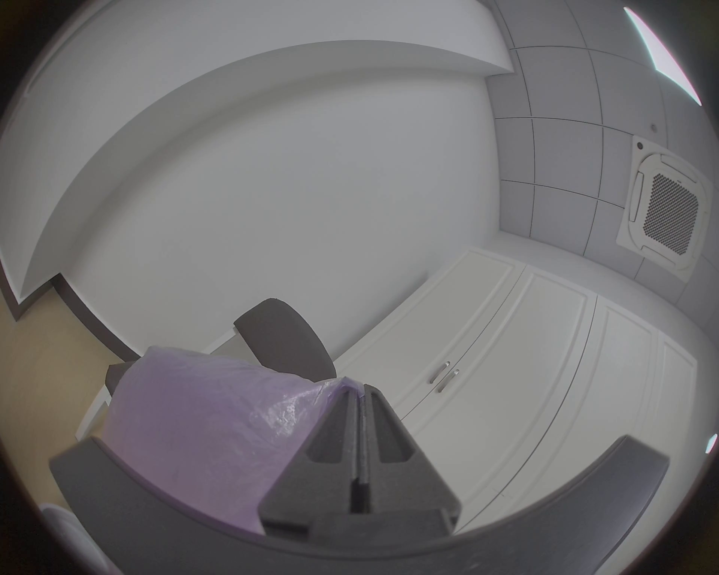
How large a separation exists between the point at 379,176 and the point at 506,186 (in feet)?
5.166

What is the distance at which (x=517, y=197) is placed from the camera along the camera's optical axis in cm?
146.7

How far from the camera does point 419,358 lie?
2.384 ft

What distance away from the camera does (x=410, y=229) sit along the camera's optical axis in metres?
1.103

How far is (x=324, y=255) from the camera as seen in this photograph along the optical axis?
0.868 meters

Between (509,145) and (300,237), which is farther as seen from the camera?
(509,145)

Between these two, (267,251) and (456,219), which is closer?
(267,251)

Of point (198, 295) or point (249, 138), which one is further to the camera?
point (198, 295)

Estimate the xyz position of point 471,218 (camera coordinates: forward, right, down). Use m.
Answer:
(1.431, 0.936, -0.585)

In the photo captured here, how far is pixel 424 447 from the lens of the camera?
487 mm

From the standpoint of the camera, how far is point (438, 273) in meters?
1.015

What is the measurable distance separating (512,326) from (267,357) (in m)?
0.918

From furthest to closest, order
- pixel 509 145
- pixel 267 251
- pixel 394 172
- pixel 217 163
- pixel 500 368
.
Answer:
pixel 509 145 → pixel 394 172 → pixel 267 251 → pixel 500 368 → pixel 217 163

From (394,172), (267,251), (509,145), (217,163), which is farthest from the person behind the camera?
(509,145)

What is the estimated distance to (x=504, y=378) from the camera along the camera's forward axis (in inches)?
21.11

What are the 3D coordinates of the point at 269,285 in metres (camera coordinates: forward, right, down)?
(0.782, -0.380, -0.013)

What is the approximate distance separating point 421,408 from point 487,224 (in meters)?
1.811

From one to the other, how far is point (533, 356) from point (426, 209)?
0.960 meters

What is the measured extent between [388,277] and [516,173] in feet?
5.364

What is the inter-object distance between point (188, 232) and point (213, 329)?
0.415 metres

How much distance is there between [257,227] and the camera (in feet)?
2.173

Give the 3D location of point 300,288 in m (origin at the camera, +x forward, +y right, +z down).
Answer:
(0.870, -0.269, 0.003)

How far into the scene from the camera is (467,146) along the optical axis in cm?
108.3
